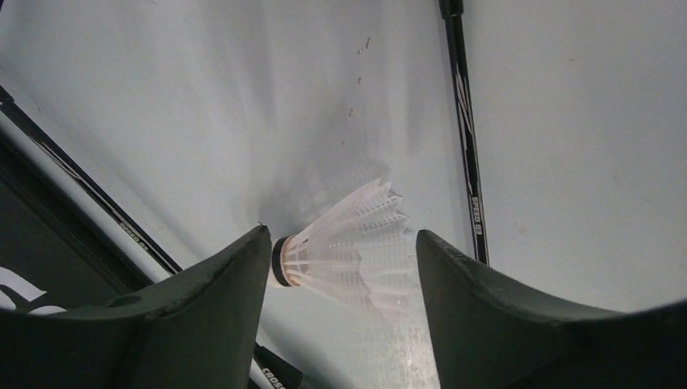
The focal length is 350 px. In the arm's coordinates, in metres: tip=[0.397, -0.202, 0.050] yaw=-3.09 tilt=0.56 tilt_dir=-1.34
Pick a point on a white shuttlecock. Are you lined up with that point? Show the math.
White shuttlecock: at (349, 258)
Spot straight below the gripper: (345, 216)
Gap right in the picture ≈ 0.003 m
Gap up in the picture ≈ -0.016 m
Picture right, in the arm's axes = (cos(yaw), sin(yaw)) = (cos(-3.09), sin(-3.09)) = (-0.999, -0.052)
Picture up, in the arm's axes = (-sin(yaw), cos(yaw)) = (0.052, -0.999)
Move = gap right × picture right + gap up × picture up = 0.003 × (-0.999, -0.052) + (-0.016) × (0.052, -0.999) = (-0.004, 0.016) m
Target = tip + move = (0.397, -0.202) + (-0.004, 0.016) = (0.393, -0.186) m
Distance to move = √((-0.004)² + 0.016²) = 0.016 m
Lined up (within 0.02 m)? 0.016 < 0.02, so yes
